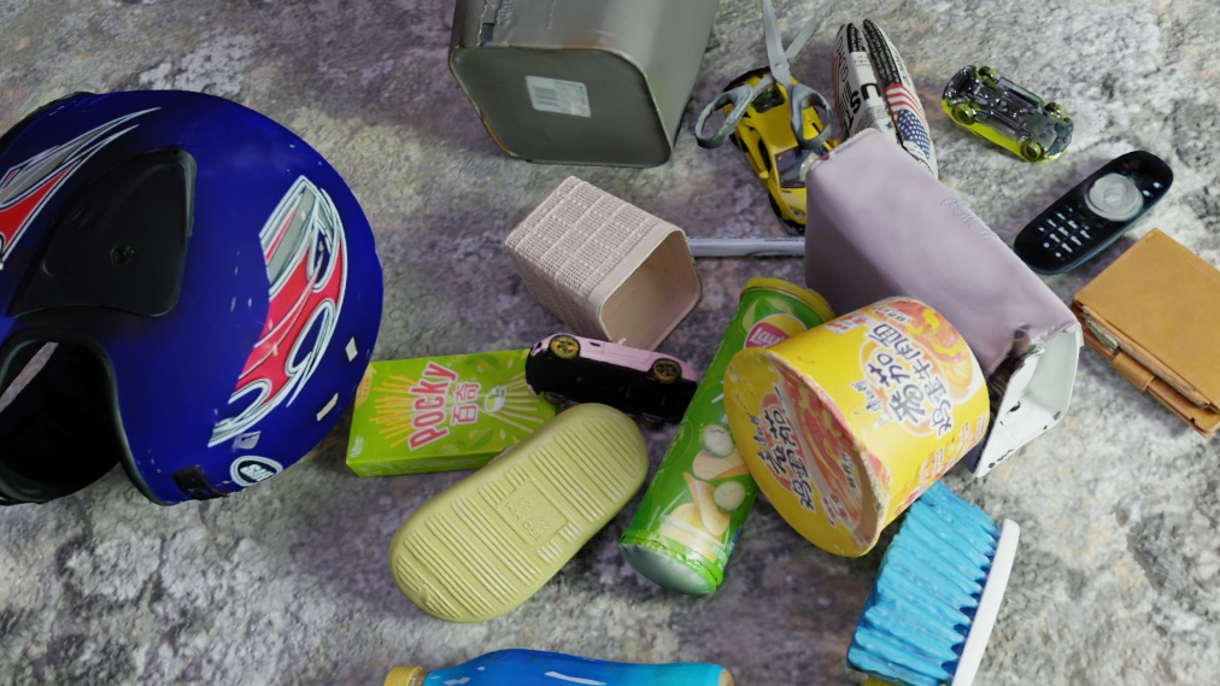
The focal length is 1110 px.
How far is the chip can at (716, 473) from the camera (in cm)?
74.6
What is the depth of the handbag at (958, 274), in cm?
72.9
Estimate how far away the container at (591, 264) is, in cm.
81.4
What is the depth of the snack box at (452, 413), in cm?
81.2
